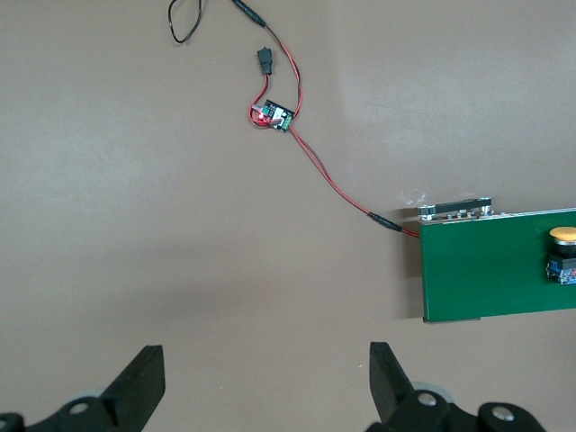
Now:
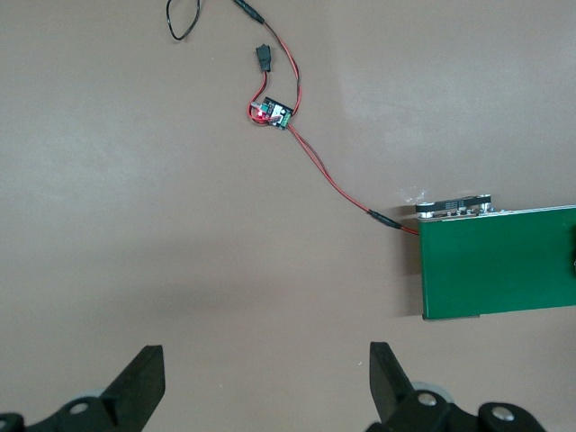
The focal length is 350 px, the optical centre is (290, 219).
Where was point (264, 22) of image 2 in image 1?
[265, 26]
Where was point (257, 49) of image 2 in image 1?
[259, 52]
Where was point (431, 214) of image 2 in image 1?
[432, 217]
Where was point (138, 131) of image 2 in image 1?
[139, 134]
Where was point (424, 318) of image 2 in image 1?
[424, 320]
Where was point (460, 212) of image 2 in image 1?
[460, 215]
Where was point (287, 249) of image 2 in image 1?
[288, 251]
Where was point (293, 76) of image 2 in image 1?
[294, 79]
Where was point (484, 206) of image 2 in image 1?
[485, 209]
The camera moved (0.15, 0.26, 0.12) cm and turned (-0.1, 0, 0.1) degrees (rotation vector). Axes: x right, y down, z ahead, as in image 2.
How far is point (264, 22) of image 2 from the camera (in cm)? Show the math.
Same point in image 1: (265, 26)
Lens distortion: small
Corrected for the turn = (265, 26) rotated by (0.1, 0, -0.1) degrees = (265, 25)
Parallax in y = 25 - 22 = 3 px, too small to triangulate
Depth: about 53.5 cm
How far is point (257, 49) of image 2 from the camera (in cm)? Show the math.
Same point in image 1: (259, 52)
Lens distortion: small
Corrected for the turn = (259, 52) rotated by (0.1, 0, -0.1) degrees = (259, 51)
Parallax in x = 259 - 257 = 2 px, too small to triangulate
Depth: about 53.0 cm
